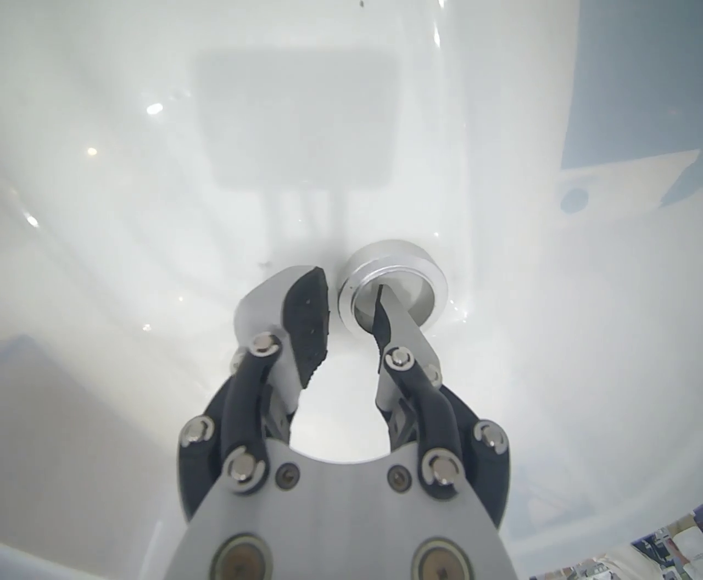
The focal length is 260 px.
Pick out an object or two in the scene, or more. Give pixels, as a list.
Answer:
- metal ring [388,254]

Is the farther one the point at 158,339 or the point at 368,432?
the point at 368,432

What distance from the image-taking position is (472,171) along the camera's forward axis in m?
0.101

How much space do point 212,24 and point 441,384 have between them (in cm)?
13.3

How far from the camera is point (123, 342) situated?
0.450 feet

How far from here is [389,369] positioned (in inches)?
3.37

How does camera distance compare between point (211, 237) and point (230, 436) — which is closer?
point (230, 436)

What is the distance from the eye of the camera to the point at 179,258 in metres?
0.114

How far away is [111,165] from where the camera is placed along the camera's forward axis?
0.092 m

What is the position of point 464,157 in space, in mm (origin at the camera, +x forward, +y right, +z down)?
(99, 47, -52)

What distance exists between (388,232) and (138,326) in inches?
5.29

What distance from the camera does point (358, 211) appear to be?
0.354 ft

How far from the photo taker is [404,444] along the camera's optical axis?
0.074 meters

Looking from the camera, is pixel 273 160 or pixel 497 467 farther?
pixel 273 160

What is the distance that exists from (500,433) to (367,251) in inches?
3.12

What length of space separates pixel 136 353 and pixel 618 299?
0.278 m

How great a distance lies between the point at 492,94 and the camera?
0.087 metres

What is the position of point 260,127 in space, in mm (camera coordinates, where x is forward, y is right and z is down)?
(89, -29, -58)
